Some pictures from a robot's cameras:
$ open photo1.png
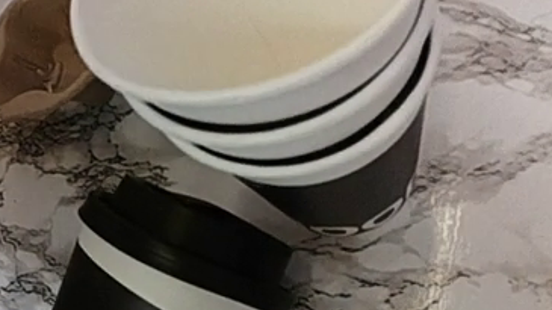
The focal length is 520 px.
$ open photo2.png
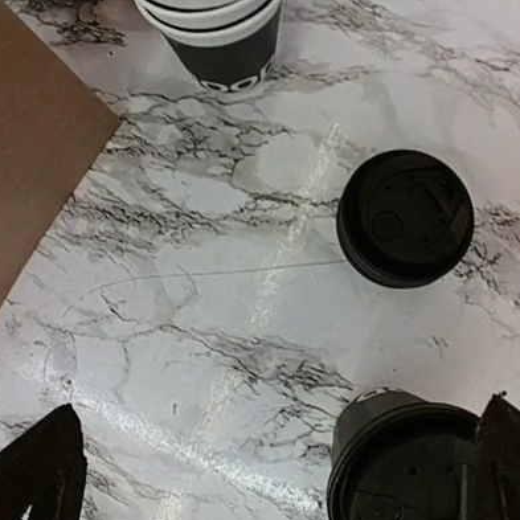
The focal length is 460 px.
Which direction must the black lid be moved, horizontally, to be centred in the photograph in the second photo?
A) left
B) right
A
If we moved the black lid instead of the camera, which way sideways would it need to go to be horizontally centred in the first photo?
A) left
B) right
B
